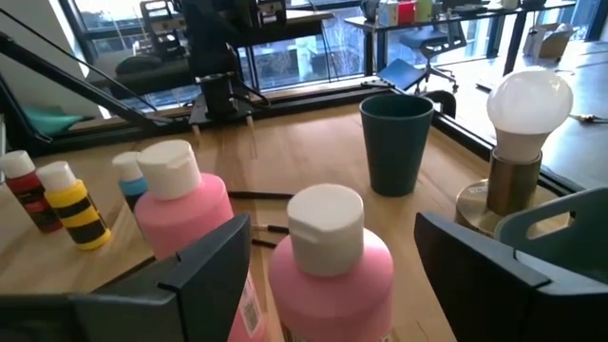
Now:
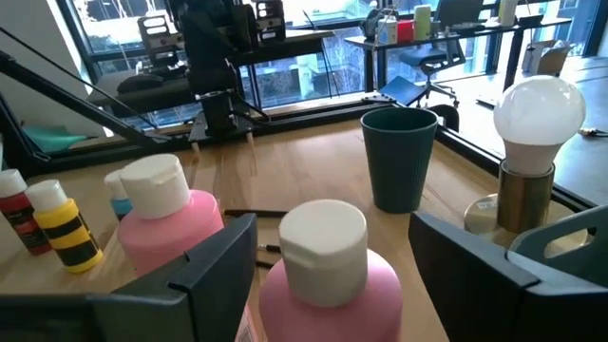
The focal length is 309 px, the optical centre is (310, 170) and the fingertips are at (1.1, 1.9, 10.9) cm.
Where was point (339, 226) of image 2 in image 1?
[340, 208]
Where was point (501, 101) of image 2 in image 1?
[495, 90]
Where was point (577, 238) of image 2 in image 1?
[559, 221]
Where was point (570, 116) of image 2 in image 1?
[557, 107]
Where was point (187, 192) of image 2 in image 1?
[198, 175]
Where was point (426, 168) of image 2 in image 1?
[421, 154]
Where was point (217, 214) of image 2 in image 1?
[225, 196]
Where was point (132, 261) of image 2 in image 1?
[147, 239]
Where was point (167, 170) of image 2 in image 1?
[181, 155]
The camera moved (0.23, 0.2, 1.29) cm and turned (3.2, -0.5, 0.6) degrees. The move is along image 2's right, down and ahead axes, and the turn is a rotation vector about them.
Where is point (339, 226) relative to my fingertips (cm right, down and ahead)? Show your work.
Match in image 1: (340, 208)
Lens distortion: small
Without the rotation = (340, 208) rotated by (-3.2, 0.5, -0.6) degrees = (343, 225)
Disparity in x = 343 - 339 = 4 px, too small to triangulate
Depth ≈ 8.8 cm
Right of the camera = (x - centre x) × depth / focal length = (339 - 310) × 8.8 / 309 = 0.8 cm
Down from the camera = (y - centre y) × depth / focal length = (226 - 170) × 8.8 / 309 = 1.6 cm
Offset = (right, down, depth) - fingertips = (0.8, 1.6, 8.8) - (1.1, 1.9, 10.9) = (-0.3, -0.3, -2.1) cm
Between the fingers? yes
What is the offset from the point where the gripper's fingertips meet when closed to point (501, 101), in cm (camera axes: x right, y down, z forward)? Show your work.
Match in image 1: (495, 90)
Lens distortion: small
Without the rotation = (495, 90) rotated by (-3.2, 0.5, -0.6) degrees = (495, 106)
Disparity in x = 495 - 501 = -6 px, too small to triangulate
Depth ≈ 24.9 cm
Right of the camera ≈ 15.6 cm
Down from the camera ≈ -5.7 cm
Offset = (right, down, depth) - fingertips = (15.6, -5.7, 24.9) - (1.1, 1.9, 10.9) = (14.5, -7.6, 14.0) cm
Between the fingers? no
